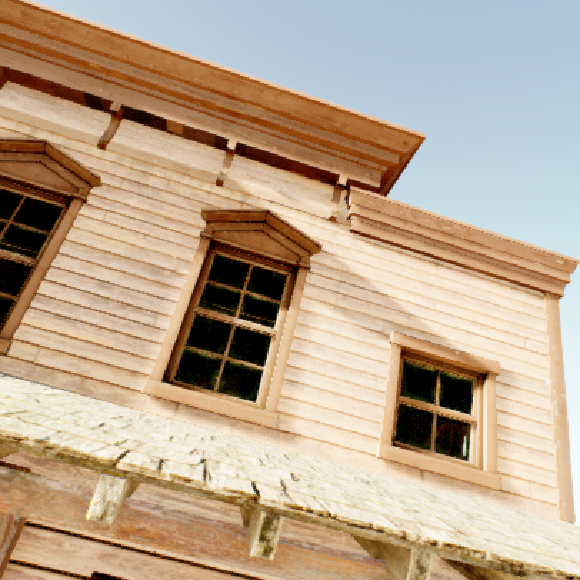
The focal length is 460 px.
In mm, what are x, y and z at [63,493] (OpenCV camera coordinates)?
(-1036, 931, 2034)

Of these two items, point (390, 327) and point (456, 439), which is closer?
point (390, 327)

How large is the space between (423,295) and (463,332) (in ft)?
2.01

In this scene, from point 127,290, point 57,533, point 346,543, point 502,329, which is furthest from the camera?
point 502,329

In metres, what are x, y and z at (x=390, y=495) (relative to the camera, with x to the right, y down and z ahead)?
(0.67, 1.38, 3.06)

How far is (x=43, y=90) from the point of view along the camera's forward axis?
17.7 feet

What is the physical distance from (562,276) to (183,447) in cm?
527

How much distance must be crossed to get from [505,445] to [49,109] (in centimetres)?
633

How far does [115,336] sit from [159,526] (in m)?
2.62

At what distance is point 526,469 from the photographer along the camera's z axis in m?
4.73

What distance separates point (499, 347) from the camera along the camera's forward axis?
5318 mm

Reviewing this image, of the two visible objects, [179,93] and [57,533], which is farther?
[179,93]

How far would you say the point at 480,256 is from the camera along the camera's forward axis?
5.75 metres

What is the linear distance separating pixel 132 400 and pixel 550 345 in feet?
15.5

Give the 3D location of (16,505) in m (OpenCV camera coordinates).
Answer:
(-1.22, 0.96, 1.97)

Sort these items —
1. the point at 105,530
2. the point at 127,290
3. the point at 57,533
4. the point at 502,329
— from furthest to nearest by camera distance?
the point at 502,329, the point at 127,290, the point at 57,533, the point at 105,530

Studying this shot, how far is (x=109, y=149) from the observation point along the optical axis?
5.26m

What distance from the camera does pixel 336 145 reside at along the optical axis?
18.6 ft

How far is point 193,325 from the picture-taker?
487 cm

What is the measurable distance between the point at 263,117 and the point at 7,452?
14.7 feet

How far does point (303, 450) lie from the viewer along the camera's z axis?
429cm

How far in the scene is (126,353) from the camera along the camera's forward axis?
14.1 ft

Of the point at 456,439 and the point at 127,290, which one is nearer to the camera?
the point at 127,290
